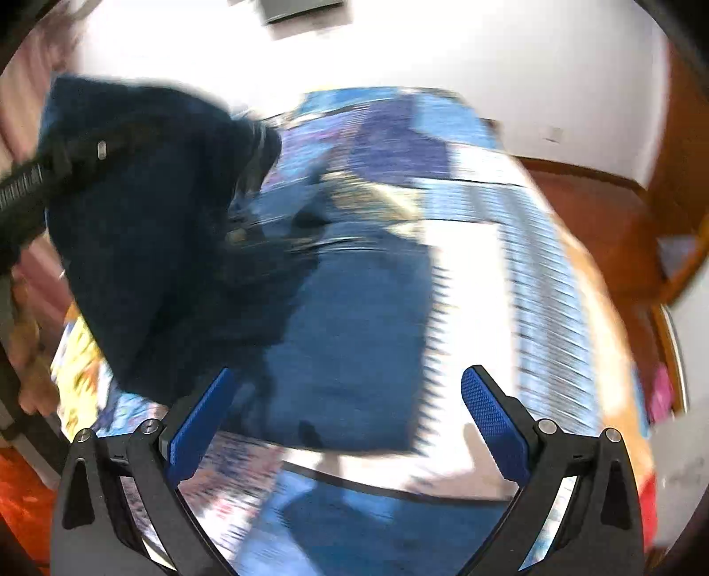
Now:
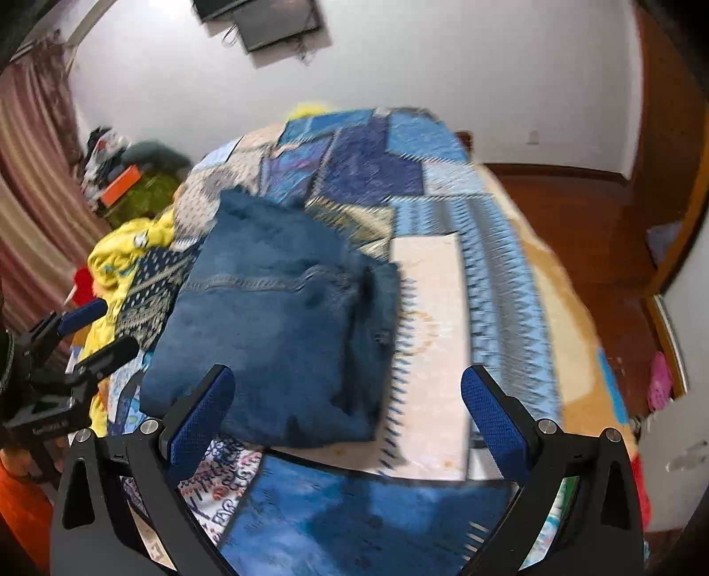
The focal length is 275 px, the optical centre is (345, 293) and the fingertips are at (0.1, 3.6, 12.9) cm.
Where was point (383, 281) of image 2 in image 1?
[412, 266]
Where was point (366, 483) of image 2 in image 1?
[395, 502]
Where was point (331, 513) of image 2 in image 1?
[356, 537]
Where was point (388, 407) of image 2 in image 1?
[420, 413]
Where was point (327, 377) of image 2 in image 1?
[349, 376]
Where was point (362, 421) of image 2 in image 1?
[391, 428]
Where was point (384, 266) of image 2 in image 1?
[414, 249]
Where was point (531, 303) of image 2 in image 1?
[573, 305]
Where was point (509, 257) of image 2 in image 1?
[549, 254]
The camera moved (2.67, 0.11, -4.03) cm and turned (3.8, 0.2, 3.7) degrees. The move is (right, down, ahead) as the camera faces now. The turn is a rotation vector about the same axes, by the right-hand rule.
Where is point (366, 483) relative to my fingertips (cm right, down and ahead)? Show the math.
Match in image 1: (395, 502)
Lens distortion: too large to triangulate
Depth by eye ≈ 17.3 cm
Right of the camera ≈ 1.6 cm
Down from the camera ≈ 14.6 cm
Offset = (right, down, depth) − fingertips = (1.6, 14.6, 17.3) − (0.1, 3.6, 12.9) = (1.5, 11.0, 4.4) cm
Between the fingers? no
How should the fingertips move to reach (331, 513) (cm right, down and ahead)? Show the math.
Match in image 1: (356, 537)
Lens distortion: too large to triangulate
Depth by eye ≈ 15.5 cm
Right of the camera ≈ -1.0 cm
Down from the camera ≈ 16.4 cm
Offset = (right, down, depth) − fingertips = (-1.0, 16.4, 15.5) − (0.1, 3.6, 12.9) = (-1.1, 12.8, 2.6) cm
Between the fingers? no
